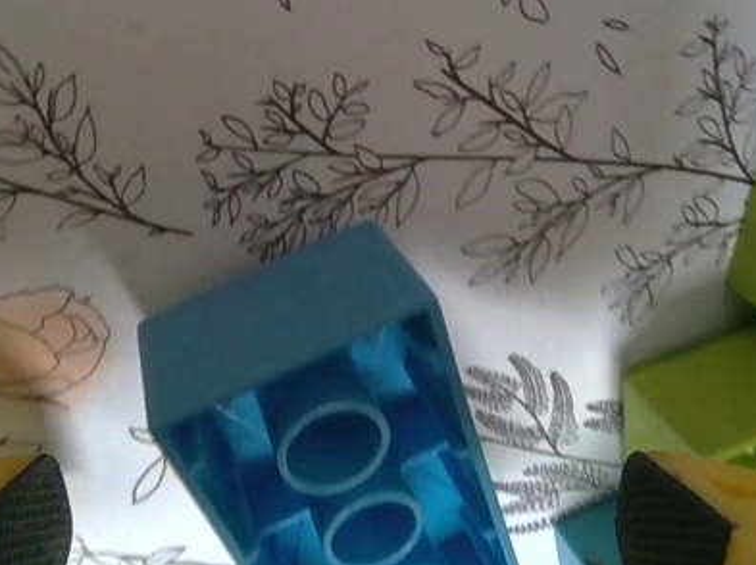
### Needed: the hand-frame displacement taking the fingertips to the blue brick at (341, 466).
0.0 cm to the left; 0.8 cm up; 0.4 cm back

